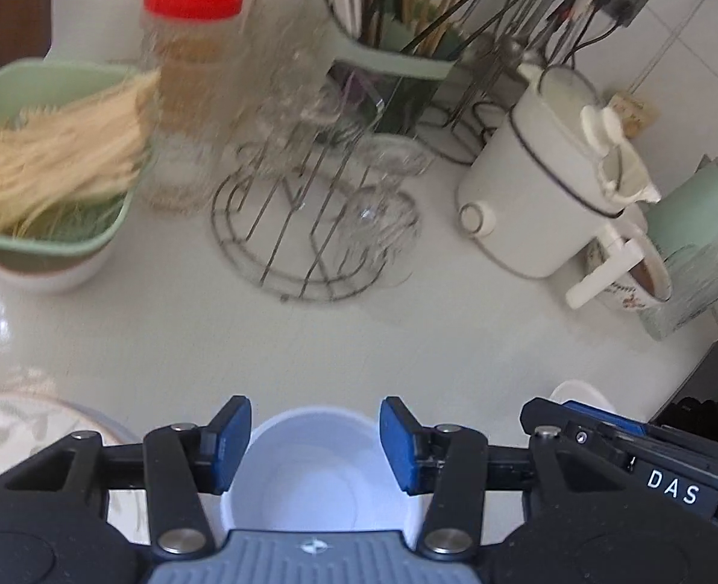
Along the camera's viewing axis, the point at x=5, y=175 is 8.1 inches out.
From the viewpoint of this photo, the white electric pot at x=541, y=177 is 16.4 inches away.
Measured point to point, the red-lidded jar at x=188, y=86 and the white electric pot at x=541, y=177 are 13.1 inches apart.
The depth of the white countertop at x=173, y=339 is 12.4 inches.
Seen from the camera, the small white bowl at x=311, y=481 lies at a depth of 11.8 inches.
The Euclidean distance from the white countertop at x=173, y=339 to the green chopstick holder at x=396, y=44 measures 14.1 inches.
From the small white bowl at x=311, y=481 to the point at x=58, y=21 it is 18.7 inches.
Looking through the camera, the point at x=93, y=581 is about 1.7 inches away.
